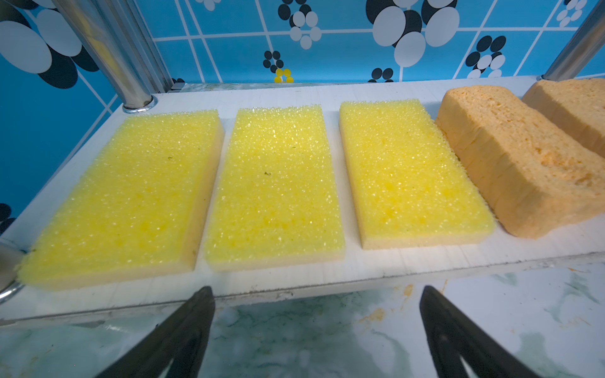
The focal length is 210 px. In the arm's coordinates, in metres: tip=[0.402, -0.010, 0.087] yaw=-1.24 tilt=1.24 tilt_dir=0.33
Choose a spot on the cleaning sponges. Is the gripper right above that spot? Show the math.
Cleaning sponges: pixel (275, 183)
Spot straight below the gripper: (314, 333)
Gap right in the picture ~ -0.022 m
Gap up in the picture ~ 0.053 m
Picture right, in the arm's axes = (cos(yaw), sin(yaw)) = (cos(-1.24), sin(-1.24)) = (0.325, -0.946)
Picture up, in the arm's axes = (-sin(yaw), cos(yaw)) = (0.946, 0.325)
Move = gap right * picture right + gap up * picture up = -0.022 * (0.325, -0.946) + 0.053 * (0.946, 0.325) = (0.043, 0.038) m
Goal = tip + move = (0.402, -0.010) + (0.043, 0.038) = (0.445, 0.028) m
Length of the move = sqrt(0.043**2 + 0.038**2) = 0.057 m
Lined up (within 0.02 m)? 0.057 >= 0.02, so no
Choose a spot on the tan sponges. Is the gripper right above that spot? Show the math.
Tan sponges: pixel (510, 164)
Spot straight below the gripper: (314, 333)
Gap right in the picture ~ 0.112 m
Gap up in the picture ~ 0.058 m
Picture right, in the arm's axes = (cos(yaw), sin(yaw)) = (cos(-1.24), sin(-1.24)) = (0.325, -0.946)
Picture up, in the arm's axes = (-sin(yaw), cos(yaw)) = (0.946, 0.325)
Move = gap right * picture right + gap up * picture up = 0.112 * (0.325, -0.946) + 0.058 * (0.946, 0.325) = (0.091, -0.087) m
Goal = tip + move = (0.402, -0.010) + (0.091, -0.087) = (0.493, -0.097) m
Length of the move = sqrt(0.091**2 + (-0.087)**2) = 0.126 m
Lined up (within 0.02 m)? 0.126 >= 0.02, so no
